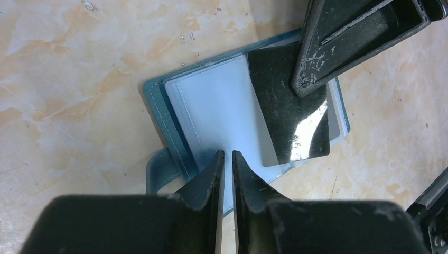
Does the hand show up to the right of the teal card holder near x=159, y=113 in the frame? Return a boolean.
true
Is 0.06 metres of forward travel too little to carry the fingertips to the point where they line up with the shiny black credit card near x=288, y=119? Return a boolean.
false
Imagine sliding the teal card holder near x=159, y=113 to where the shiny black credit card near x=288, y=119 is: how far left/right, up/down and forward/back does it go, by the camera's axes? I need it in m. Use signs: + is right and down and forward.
[0.085, 0.002, 0.034]
